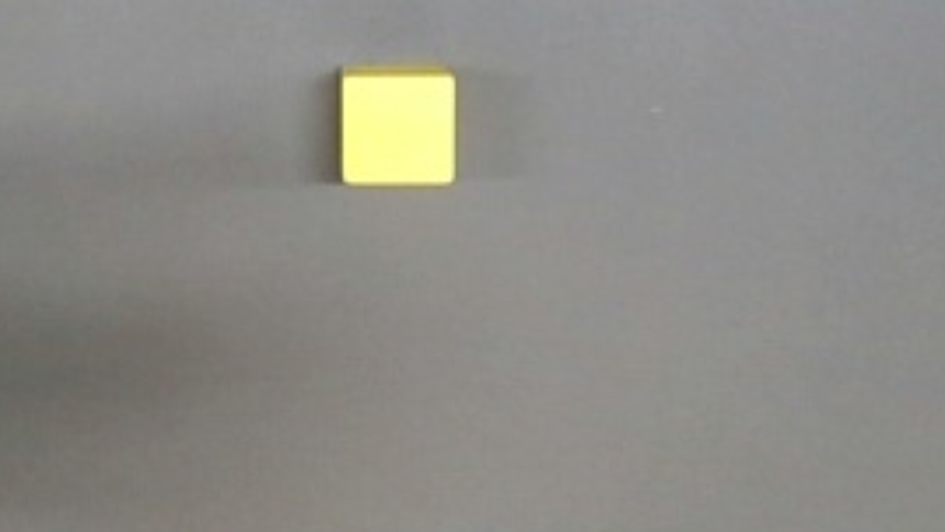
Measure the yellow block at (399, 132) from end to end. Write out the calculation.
Physical span ≈ 5.3 cm
Endpoints: (399, 68), (399, 183)
Span in the image = 183 - 68 = 115 px
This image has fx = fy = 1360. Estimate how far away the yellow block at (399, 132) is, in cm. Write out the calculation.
Depth = focal length * physical span / span in the image = 1360 * 5.3 / 115 = 62.7 cm
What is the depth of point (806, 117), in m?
0.67
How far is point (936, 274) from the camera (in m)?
0.68
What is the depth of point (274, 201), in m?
0.67
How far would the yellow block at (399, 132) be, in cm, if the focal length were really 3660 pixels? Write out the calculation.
Depth = focal length * physical span / span in the image = 3660 * 5.3 / 115 = 168.7 cm
